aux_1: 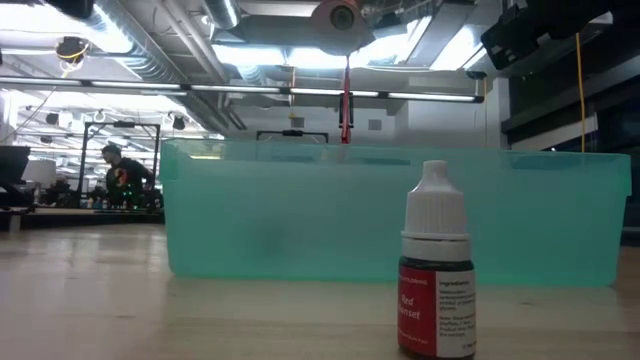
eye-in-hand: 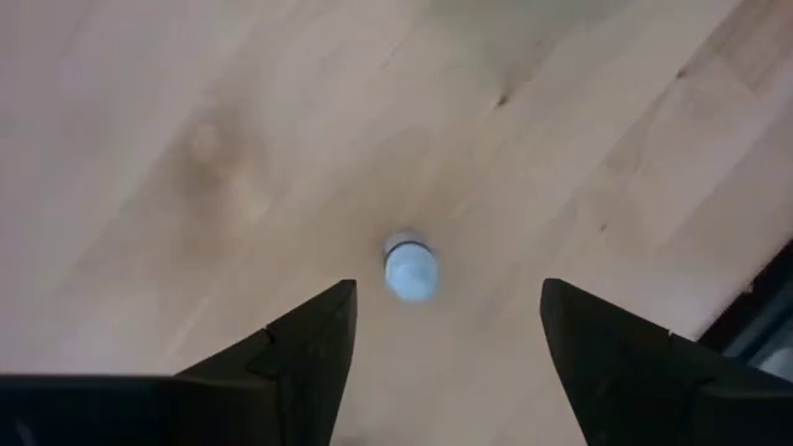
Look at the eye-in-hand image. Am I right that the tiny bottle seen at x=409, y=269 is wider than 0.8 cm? yep
